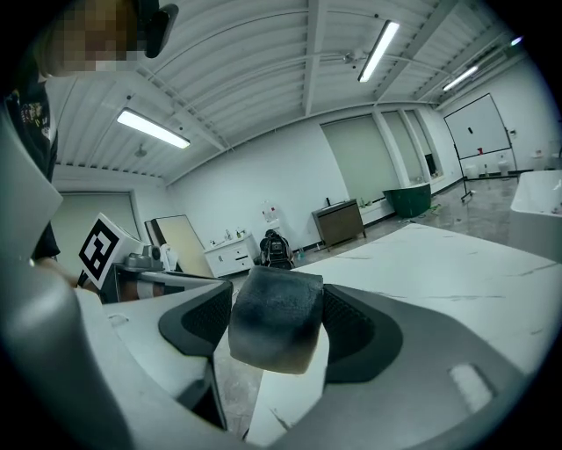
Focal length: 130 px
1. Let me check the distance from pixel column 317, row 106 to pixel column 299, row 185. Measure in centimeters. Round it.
181 cm
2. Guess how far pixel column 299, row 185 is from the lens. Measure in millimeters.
2719 mm
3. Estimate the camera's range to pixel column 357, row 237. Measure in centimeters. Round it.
241 cm
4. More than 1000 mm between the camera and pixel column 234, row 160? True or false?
true
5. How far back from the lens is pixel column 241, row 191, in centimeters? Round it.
284 cm
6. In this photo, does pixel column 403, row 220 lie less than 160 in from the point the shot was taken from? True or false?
true
